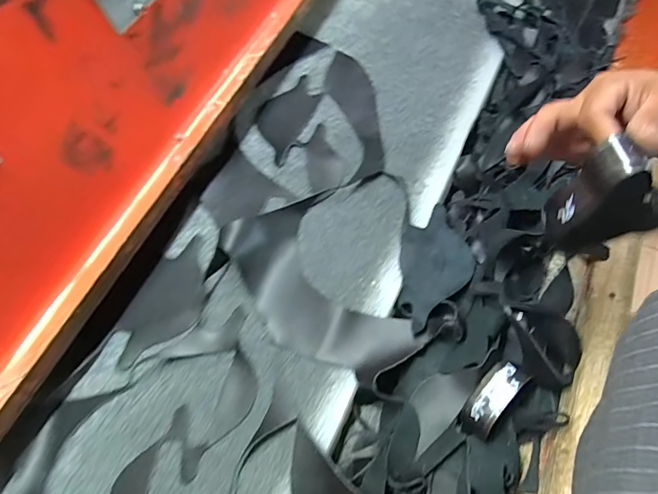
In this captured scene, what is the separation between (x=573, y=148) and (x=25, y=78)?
0.429 metres

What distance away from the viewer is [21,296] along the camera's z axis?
0.449 meters

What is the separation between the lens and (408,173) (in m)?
0.543

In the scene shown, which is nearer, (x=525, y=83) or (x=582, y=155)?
(x=582, y=155)

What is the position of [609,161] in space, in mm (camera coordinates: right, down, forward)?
(189, -58, 273)

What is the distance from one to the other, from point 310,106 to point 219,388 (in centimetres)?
38.3

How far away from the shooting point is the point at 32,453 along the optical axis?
464 millimetres

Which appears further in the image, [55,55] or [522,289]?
[522,289]

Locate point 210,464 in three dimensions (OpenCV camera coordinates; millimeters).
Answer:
(-108, 204, 426)

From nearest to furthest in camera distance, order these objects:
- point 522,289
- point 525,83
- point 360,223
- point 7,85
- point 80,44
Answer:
1. point 7,85
2. point 80,44
3. point 522,289
4. point 360,223
5. point 525,83

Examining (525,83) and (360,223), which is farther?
(525,83)

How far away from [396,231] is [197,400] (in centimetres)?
27.7

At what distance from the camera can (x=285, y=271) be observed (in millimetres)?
502

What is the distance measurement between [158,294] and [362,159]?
0.935 ft

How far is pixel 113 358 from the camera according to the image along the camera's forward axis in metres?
0.492

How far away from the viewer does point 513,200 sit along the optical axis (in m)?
0.499

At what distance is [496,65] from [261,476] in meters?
0.594

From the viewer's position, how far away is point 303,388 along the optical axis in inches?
17.41

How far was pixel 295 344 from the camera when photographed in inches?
18.30

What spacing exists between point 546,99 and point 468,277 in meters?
0.309

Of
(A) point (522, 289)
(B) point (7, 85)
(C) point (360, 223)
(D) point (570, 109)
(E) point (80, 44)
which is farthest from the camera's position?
(C) point (360, 223)

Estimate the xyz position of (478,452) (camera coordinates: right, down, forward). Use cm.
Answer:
(13.8, 19.0, 38.7)

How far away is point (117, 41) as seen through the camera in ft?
1.381
